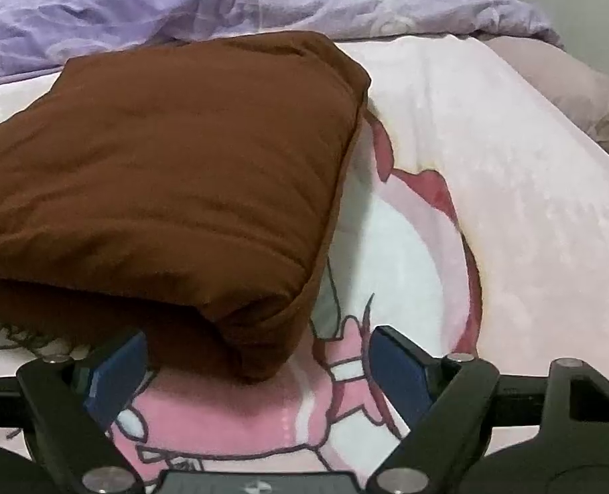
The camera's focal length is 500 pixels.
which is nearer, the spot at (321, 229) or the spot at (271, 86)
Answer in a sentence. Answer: Of the spot at (321, 229) and the spot at (271, 86), the shallower in depth is the spot at (321, 229).
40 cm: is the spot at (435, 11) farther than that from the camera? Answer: Yes
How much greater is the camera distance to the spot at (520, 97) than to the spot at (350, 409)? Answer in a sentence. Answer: The spot at (520, 97) is farther from the camera than the spot at (350, 409) by 30.8 cm.
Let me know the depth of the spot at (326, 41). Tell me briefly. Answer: The depth at the spot at (326, 41) is 45.4 cm.
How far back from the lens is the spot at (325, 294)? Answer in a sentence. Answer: In this image, the depth of the spot at (325, 294) is roughly 33.7 cm.
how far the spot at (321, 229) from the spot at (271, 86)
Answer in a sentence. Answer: The 3D distance between the spot at (321, 229) and the spot at (271, 86) comes to 12.0 cm.
